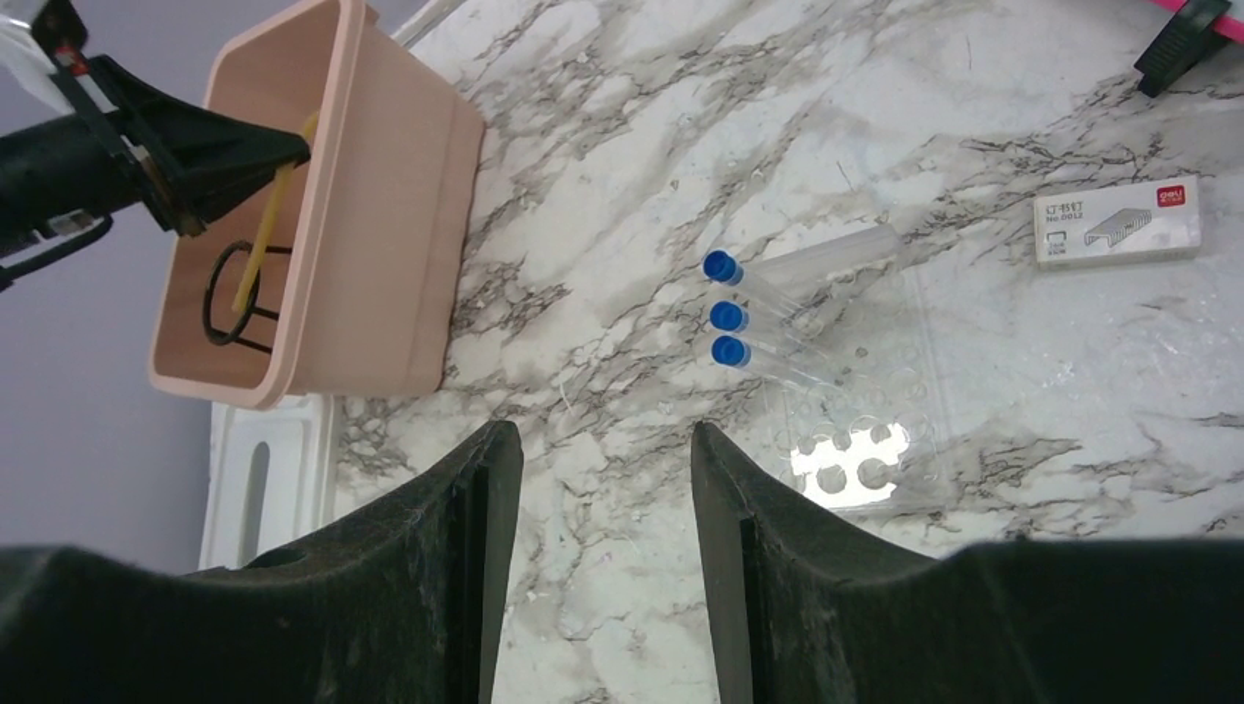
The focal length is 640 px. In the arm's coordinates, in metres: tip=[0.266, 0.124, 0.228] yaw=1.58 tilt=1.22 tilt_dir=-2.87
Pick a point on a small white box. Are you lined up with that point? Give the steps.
Small white box: pixel (1125, 223)
Spot straight below the gripper: (866, 482)
Offset right in the image ≈ 0.121 m
Offset up in the image ≈ 0.099 m
Image right, in the arm's axes = (cos(yaw), sin(yaw)) = (cos(1.58), sin(1.58)) = (-0.009, 1.000)
Image up, in the arm's axes = (-sin(yaw), cos(yaw)) = (-1.000, -0.009)
Move = offset right × image right + offset up × image up = 0.121 × (-0.009, 1.000) + 0.099 × (-1.000, -0.009) = (-0.100, 0.120) m
New position = tip + move = (0.266, 0.124) + (-0.100, 0.120) = (0.166, 0.244) m
Distance to move = √((-0.100)² + 0.120²) = 0.156 m
Lined up (within 0.02 m)? 0.156 ≥ 0.02, so no
